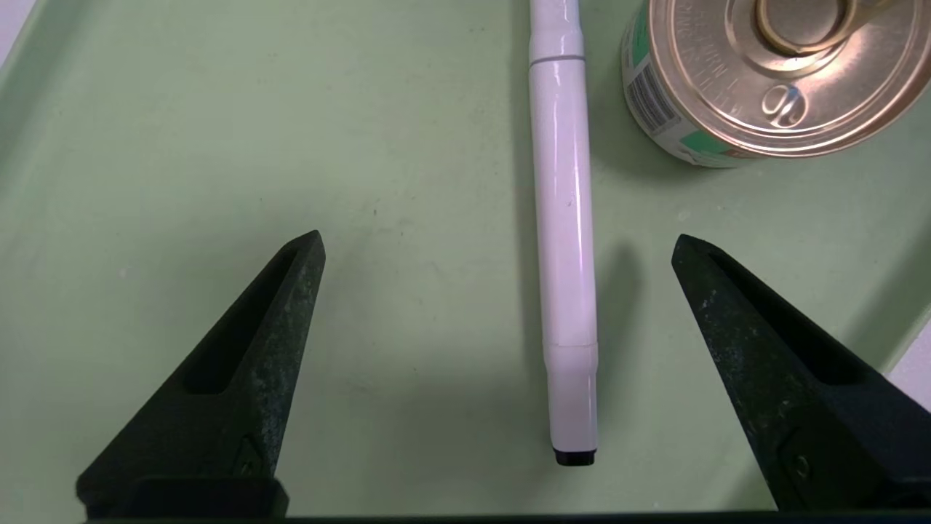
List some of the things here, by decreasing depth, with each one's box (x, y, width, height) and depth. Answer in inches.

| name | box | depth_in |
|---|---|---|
| white marker pen | [530, 0, 68, 466] | 5.1 |
| metal tin can | [621, 0, 310, 167] | 4.3 |

